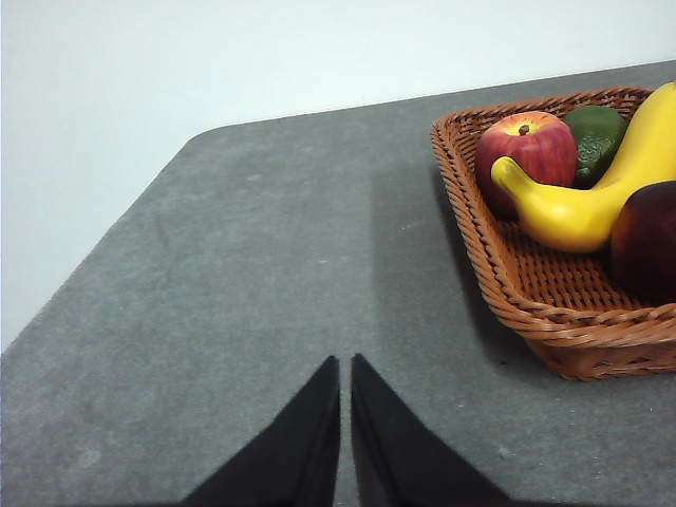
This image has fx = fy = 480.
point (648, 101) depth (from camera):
34.8 cm
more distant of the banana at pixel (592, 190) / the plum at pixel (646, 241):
the banana
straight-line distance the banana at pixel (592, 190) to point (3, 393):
39.0 cm
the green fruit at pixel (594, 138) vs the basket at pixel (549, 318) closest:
the basket
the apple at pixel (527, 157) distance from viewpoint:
31.9 cm
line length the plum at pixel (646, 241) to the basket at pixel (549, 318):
8.3 cm
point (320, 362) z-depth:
28.6 cm
